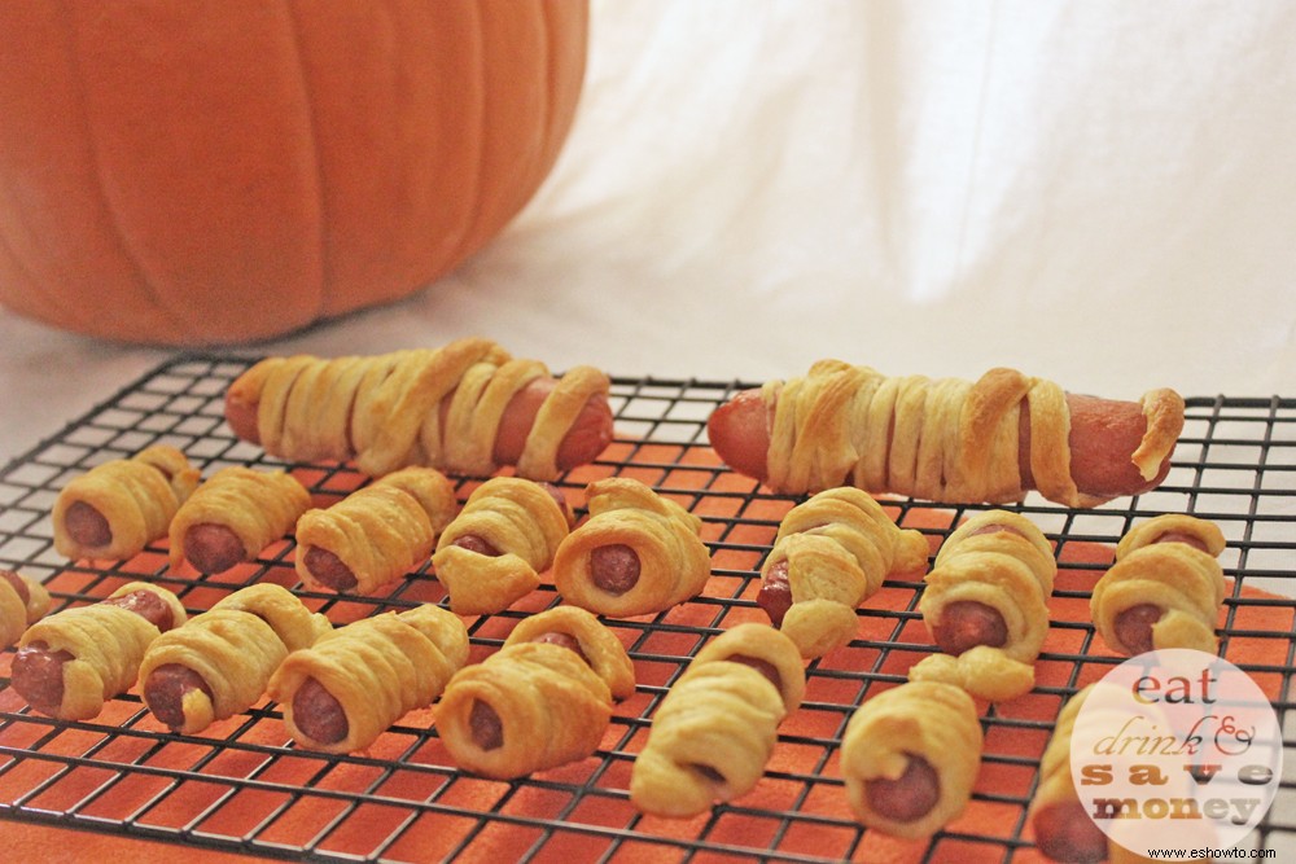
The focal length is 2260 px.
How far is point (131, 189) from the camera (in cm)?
76.5
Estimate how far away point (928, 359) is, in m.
0.82
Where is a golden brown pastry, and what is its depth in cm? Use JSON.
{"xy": [948, 438], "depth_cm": 62.6}
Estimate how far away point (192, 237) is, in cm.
78.4
